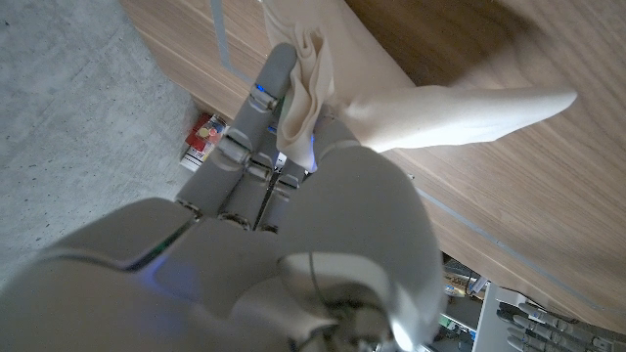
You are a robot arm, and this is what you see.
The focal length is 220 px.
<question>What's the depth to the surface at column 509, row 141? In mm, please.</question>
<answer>258 mm</answer>
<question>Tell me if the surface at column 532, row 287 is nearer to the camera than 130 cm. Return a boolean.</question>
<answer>True</answer>
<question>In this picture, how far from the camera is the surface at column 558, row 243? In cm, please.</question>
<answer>38.9 cm</answer>
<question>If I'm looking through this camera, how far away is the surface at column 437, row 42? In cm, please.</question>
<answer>20.5 cm</answer>
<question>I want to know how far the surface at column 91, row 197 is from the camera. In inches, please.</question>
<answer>23.8 in</answer>
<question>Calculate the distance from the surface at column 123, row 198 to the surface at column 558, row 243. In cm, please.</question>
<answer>114.5 cm</answer>
